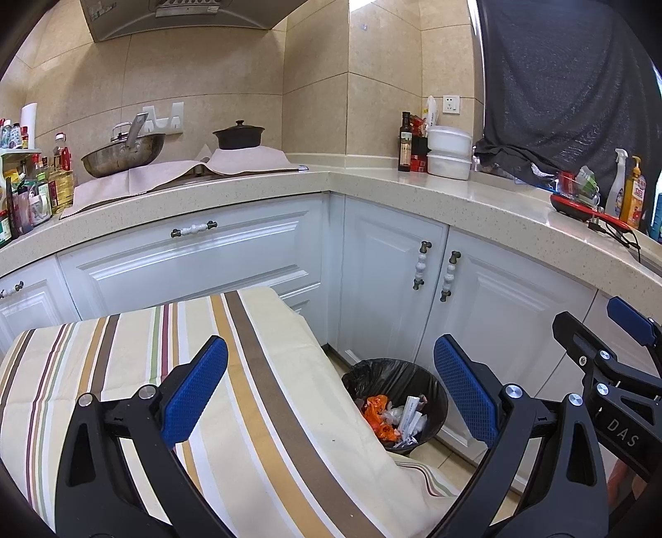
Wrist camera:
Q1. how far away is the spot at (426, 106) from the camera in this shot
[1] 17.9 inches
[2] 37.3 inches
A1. 2

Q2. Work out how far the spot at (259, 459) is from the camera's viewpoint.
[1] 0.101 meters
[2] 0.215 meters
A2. 2

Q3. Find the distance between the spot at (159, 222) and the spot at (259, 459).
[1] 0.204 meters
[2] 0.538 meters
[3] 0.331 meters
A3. 2

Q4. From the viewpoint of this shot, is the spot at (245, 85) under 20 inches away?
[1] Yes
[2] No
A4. 2

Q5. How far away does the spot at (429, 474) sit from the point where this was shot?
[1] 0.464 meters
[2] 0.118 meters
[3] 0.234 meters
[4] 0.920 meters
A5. 3

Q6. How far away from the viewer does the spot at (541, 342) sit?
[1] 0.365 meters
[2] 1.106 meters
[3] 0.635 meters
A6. 1

